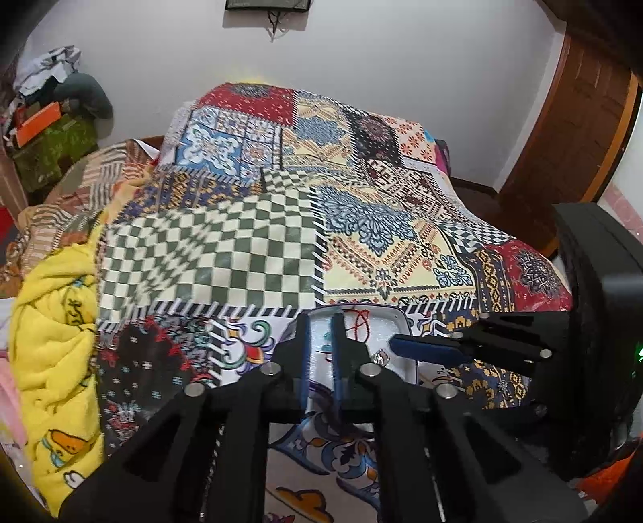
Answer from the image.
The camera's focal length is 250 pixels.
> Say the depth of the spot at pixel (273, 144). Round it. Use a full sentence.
From the lens, the spot at pixel (273, 144) is about 48 centimeters away.
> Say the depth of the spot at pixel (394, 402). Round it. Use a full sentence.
From the lens, the spot at pixel (394, 402) is about 6 centimeters away.
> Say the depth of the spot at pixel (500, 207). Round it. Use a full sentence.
From the lens, the spot at pixel (500, 207) is about 173 centimeters away.
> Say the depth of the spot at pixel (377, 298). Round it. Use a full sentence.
From the lens, the spot at pixel (377, 298) is about 22 centimeters away.
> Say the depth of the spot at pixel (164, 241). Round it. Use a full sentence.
From the lens, the spot at pixel (164, 241) is about 22 centimeters away.
